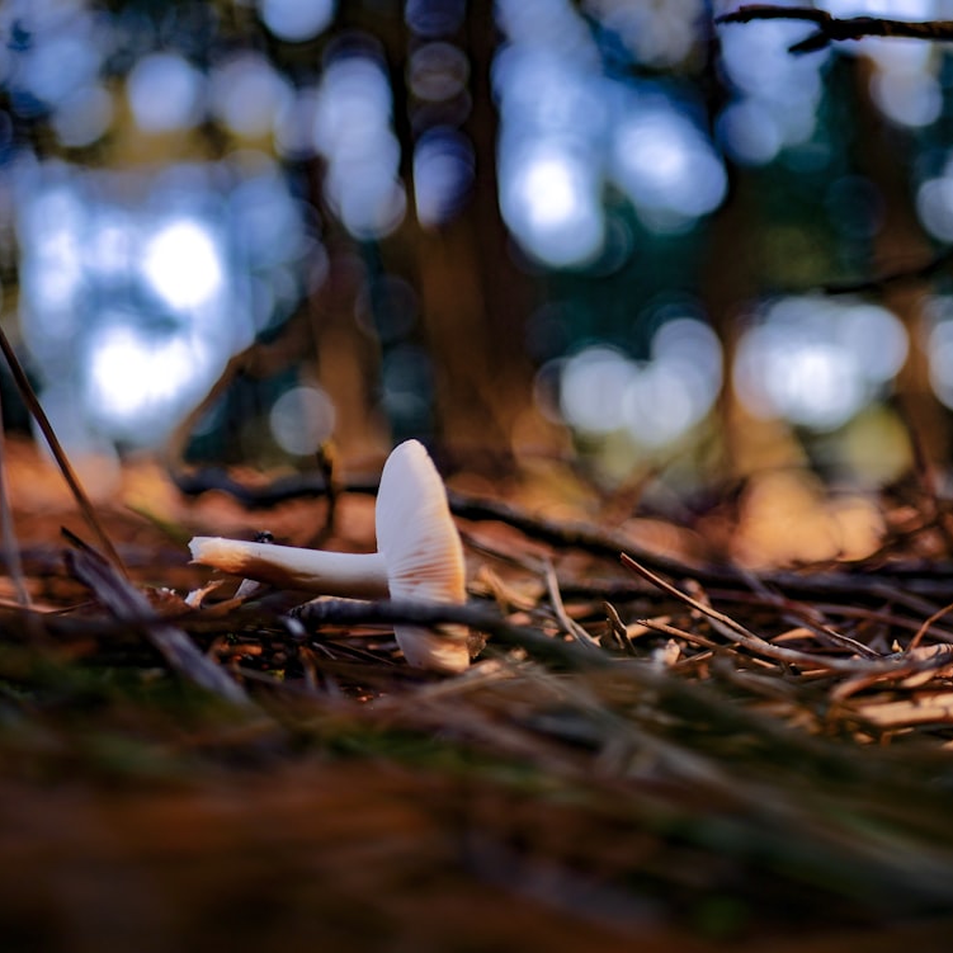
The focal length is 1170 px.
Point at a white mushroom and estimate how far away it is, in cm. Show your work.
Location: (385, 570)
Opposite edges: (189, 547), (463, 565)
Size in the image = √((463 − 189)² + (565 − 547)²) = 275 px
Actual size ≈ 6.8 cm
Depth = focal length × actual size / size in the image = 1170 × 6.8 / 275 = 28.9 cm
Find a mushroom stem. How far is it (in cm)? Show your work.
Location: (297, 566)
Opposite edges: (188, 546), (388, 584)
Size in the image = √((388 − 188)² + (584 − 546)²) = 204 px
Actual size ≈ 5.2 cm
Depth = focal length × actual size / size in the image = 1170 × 5.2 / 204 = 29.8 cm
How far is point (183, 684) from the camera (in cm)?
23.3
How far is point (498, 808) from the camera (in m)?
0.189
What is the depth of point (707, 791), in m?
0.195
